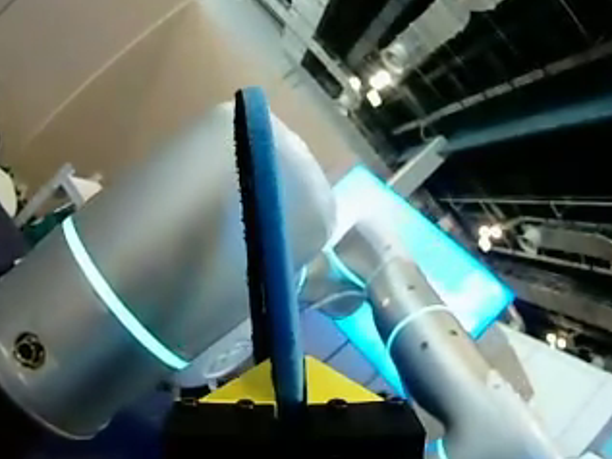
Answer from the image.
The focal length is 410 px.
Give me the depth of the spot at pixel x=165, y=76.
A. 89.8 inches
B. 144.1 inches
A
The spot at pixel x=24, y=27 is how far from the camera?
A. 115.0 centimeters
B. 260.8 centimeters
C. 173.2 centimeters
C
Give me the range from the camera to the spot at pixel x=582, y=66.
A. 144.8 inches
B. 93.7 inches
A
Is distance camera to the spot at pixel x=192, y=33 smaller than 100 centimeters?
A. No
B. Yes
A
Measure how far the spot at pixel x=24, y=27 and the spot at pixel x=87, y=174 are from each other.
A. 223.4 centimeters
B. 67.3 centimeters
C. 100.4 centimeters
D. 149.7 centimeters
C
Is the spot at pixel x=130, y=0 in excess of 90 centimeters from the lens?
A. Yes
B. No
A
